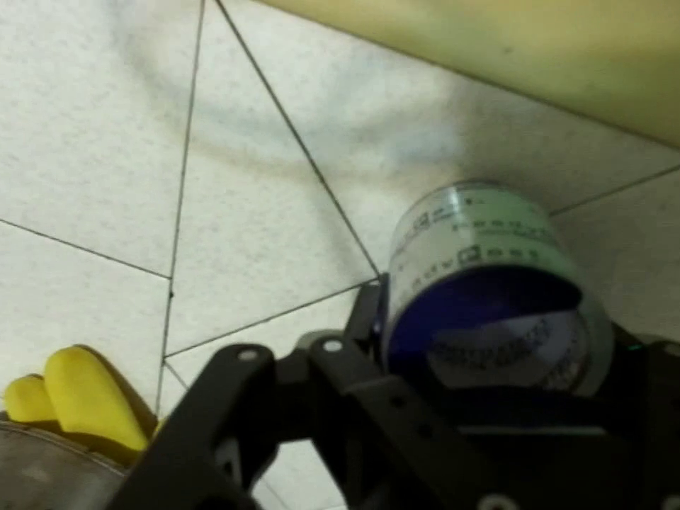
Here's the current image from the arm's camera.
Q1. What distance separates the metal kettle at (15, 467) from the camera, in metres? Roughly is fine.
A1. 0.22 metres

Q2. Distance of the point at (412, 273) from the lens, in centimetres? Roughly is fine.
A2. 13 centimetres

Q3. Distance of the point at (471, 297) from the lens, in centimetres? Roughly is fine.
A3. 12 centimetres

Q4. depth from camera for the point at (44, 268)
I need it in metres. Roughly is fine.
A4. 0.22 metres

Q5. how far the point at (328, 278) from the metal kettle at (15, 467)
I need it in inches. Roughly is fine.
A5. 6 inches

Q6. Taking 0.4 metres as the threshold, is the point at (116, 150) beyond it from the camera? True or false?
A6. false

